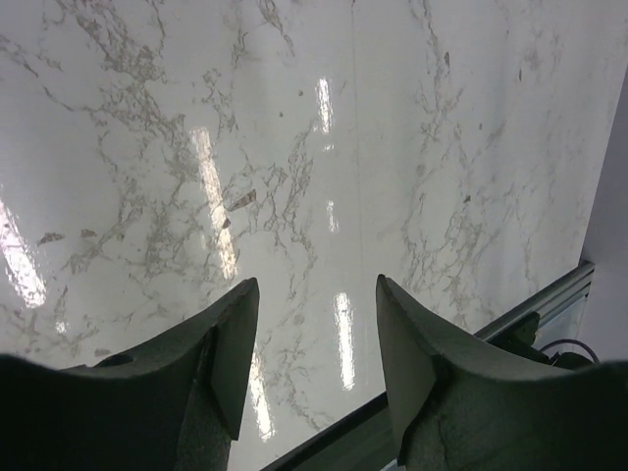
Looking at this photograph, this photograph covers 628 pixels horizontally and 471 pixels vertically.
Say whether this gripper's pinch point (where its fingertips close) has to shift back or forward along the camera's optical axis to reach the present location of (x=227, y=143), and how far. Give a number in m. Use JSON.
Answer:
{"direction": "forward", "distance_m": 0.125}

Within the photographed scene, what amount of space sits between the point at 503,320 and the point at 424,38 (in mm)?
468

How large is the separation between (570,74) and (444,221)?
268 millimetres

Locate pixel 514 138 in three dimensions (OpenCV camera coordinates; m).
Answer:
(0.239, -0.121, 0.467)

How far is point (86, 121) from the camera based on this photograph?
0.223 meters

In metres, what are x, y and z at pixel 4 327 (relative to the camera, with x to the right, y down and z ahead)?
(-0.194, 0.055, 0.234)

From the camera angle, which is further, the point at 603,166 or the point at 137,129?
the point at 603,166

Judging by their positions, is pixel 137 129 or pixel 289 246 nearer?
pixel 137 129

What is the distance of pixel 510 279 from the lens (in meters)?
0.582

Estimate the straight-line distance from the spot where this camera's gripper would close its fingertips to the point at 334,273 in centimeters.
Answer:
22.6

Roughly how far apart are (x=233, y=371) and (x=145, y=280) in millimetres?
198

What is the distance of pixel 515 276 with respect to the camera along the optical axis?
58.9 cm

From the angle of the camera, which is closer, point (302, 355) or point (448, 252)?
point (302, 355)

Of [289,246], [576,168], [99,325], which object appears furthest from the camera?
[576,168]

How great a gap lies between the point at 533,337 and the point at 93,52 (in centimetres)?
75.2

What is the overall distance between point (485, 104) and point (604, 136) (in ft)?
1.088

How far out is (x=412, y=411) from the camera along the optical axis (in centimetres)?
8.8

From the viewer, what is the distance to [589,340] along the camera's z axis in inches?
32.54

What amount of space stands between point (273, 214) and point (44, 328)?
17.5 centimetres

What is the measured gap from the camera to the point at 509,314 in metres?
0.627

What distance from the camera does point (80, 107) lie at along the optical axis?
22.0 centimetres

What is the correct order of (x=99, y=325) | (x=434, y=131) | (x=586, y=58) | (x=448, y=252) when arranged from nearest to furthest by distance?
1. (x=99, y=325)
2. (x=434, y=131)
3. (x=448, y=252)
4. (x=586, y=58)

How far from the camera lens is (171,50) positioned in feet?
0.773

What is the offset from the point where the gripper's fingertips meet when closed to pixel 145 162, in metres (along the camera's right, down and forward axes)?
(-0.111, -0.067, 0.099)

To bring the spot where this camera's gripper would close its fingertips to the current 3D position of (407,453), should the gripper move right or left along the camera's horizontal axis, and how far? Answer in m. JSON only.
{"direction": "right", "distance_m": 0.024}

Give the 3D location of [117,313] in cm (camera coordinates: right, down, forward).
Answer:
(-14.3, 5.4, 27.0)

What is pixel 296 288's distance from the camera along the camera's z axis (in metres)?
0.354
